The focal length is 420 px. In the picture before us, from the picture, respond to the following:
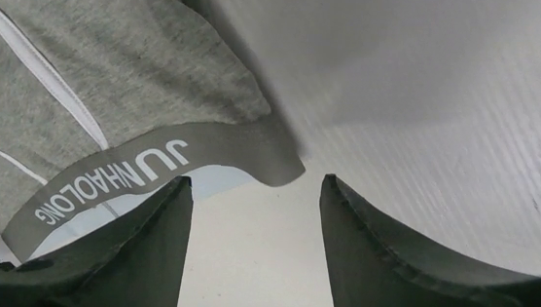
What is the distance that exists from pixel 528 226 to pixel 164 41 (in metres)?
0.16

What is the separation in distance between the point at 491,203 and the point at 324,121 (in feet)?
0.24

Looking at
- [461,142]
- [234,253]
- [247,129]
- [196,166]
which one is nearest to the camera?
[461,142]

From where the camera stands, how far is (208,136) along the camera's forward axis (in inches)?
7.62

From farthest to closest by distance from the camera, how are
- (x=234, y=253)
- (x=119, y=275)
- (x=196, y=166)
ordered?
(x=234, y=253) > (x=196, y=166) > (x=119, y=275)

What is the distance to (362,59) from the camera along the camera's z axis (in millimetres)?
149

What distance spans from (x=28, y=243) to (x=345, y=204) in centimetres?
33.2

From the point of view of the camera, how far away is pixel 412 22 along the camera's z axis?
134 mm

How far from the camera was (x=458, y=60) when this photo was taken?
0.450ft

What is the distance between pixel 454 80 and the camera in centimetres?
14.2

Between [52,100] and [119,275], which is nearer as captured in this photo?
[119,275]

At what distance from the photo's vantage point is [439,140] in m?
0.16

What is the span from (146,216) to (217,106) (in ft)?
0.29

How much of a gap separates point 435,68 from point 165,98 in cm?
11.3

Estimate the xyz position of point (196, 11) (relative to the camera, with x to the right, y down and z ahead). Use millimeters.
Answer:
(-29, -55, 159)

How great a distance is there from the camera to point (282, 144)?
0.614 ft

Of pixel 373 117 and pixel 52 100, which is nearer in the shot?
pixel 373 117

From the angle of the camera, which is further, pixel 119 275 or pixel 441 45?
pixel 441 45

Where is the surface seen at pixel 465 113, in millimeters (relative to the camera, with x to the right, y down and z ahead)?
(68, -14, 149)

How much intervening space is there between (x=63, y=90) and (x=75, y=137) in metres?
0.03

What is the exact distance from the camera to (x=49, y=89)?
0.22 m

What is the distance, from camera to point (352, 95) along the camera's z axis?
16.0 centimetres

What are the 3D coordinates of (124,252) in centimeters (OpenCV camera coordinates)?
(-2.8, 1.9, 8.1)
